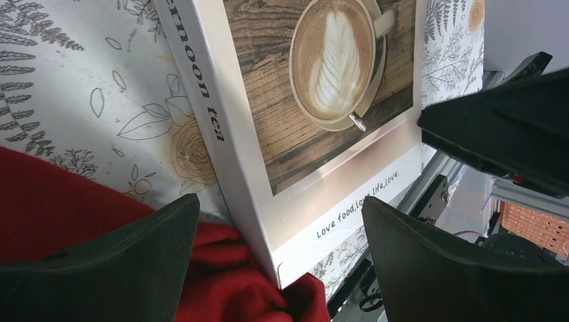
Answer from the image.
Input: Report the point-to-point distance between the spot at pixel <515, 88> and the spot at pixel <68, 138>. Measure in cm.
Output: 21.0
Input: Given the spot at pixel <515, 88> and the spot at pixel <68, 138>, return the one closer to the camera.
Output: spot at pixel <68, 138>
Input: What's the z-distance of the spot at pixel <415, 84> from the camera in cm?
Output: 20.9
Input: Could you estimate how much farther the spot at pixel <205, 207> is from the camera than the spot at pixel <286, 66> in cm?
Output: 4.5
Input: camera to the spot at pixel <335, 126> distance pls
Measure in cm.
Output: 16.5
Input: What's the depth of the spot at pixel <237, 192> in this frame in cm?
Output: 15.4
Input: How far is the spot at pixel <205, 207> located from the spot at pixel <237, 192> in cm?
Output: 3.5
